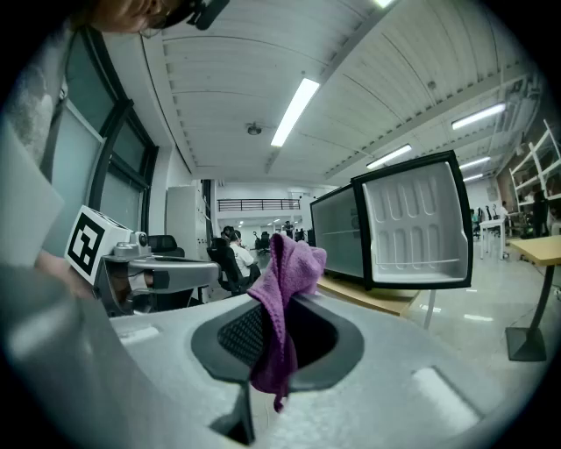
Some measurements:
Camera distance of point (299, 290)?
9.3 centimeters
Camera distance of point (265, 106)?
148.4 centimeters
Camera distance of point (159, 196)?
137.7 centimeters
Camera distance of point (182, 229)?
146.0 centimeters
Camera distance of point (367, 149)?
245.0 centimeters
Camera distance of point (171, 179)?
160.0 centimeters
